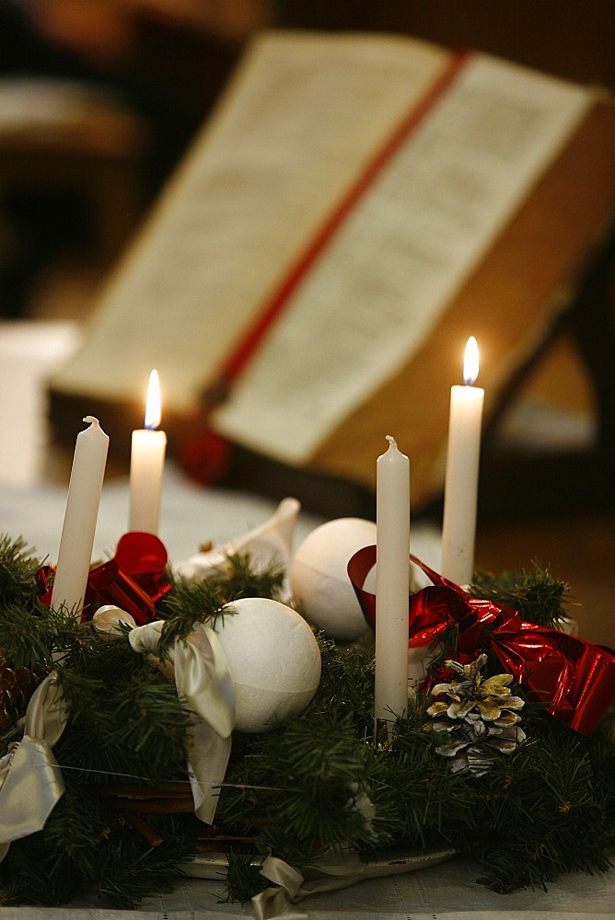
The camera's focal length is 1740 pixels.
Operator: How much jaw opening does the white ornament ball @ (268, 661) require? Reply in plain English.
Robot: 77 millimetres
Operator: Depth reading at the cream ribbon bow @ (195, 694)? Reply in plain English.
Robot: 1018 millimetres from the camera.
Operator: how wide would u say the tall white candle @ (391, 582) is
Reply in plain English.
Robot: I'd say 19 millimetres.
